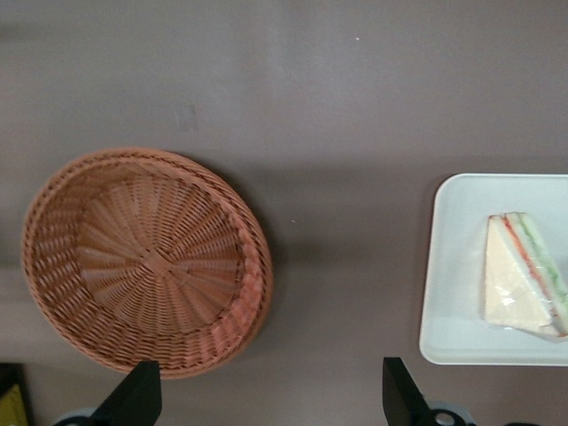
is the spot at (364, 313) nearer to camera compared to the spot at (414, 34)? No.
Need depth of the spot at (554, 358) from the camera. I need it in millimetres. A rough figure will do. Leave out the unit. 493
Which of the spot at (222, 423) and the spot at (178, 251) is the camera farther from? spot at (222, 423)
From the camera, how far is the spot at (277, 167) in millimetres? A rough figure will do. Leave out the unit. 456
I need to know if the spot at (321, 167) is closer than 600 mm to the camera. Yes.
